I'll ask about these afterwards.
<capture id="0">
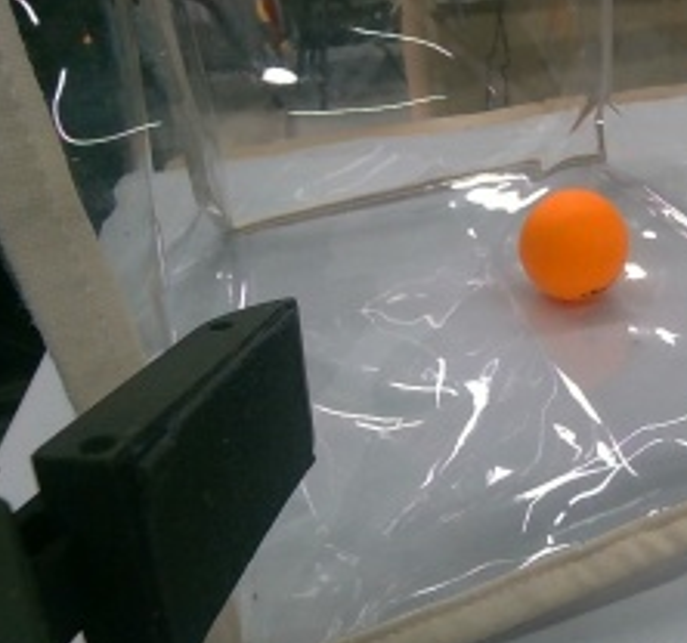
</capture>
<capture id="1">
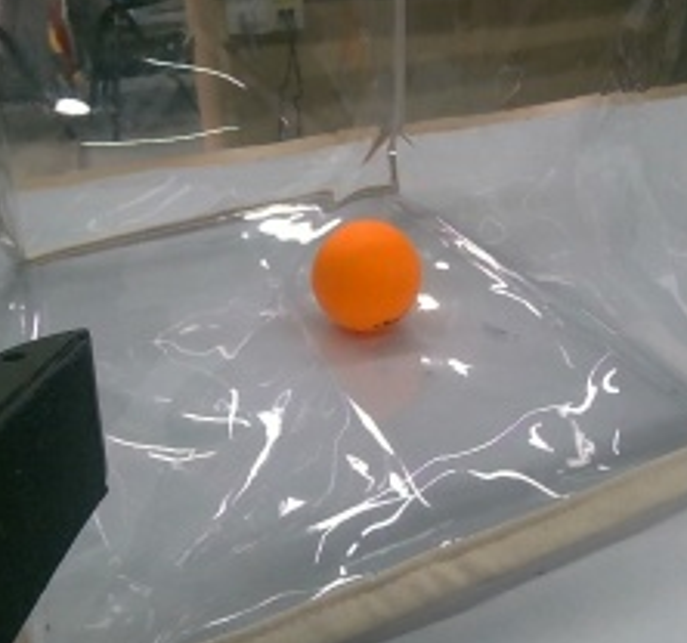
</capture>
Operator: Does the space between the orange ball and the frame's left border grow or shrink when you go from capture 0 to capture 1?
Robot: shrink
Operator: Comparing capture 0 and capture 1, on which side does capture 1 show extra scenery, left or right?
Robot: right
